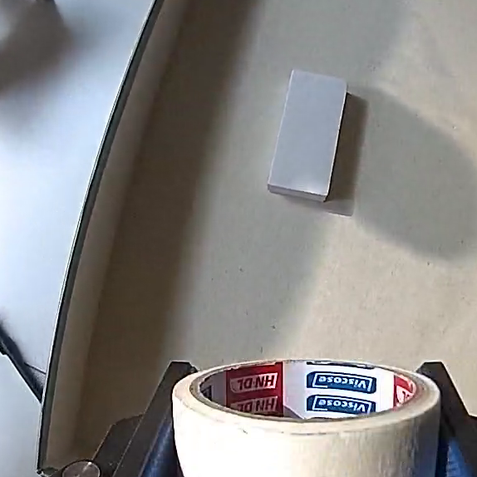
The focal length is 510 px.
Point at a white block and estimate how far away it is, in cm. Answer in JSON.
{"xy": [315, 98], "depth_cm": 18.7}
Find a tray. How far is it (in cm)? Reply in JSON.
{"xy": [449, 4], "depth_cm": 21.2}
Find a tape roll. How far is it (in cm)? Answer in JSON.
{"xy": [306, 462], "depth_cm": 6.9}
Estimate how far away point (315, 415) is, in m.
0.112
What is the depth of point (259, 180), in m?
0.192
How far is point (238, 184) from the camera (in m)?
0.191
